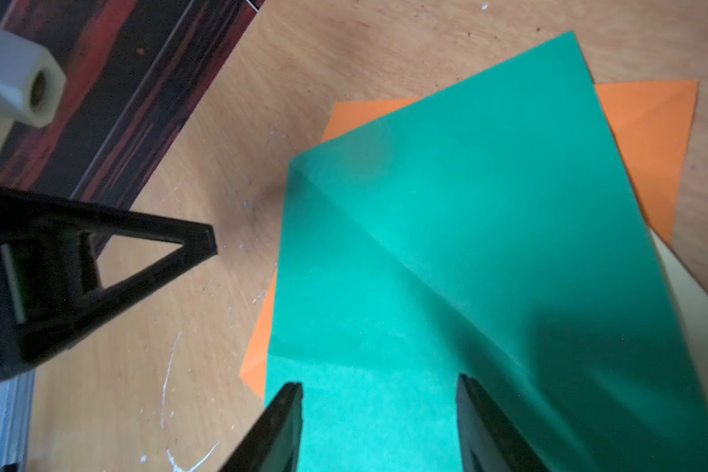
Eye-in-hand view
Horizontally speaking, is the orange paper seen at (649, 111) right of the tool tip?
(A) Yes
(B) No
(A)
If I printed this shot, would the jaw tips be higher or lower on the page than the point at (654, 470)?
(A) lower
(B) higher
(B)
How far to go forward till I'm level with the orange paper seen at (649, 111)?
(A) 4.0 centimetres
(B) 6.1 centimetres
(B)
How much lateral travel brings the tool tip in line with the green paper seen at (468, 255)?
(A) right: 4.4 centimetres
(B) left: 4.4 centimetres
(A)
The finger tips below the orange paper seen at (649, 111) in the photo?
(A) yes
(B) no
(A)
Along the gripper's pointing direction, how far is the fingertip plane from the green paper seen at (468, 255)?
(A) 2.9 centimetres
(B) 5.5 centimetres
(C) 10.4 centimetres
(B)
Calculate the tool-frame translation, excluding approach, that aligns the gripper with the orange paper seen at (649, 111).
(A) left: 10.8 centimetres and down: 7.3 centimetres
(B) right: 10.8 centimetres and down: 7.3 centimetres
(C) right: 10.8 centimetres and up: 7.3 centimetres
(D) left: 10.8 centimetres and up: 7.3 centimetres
(C)
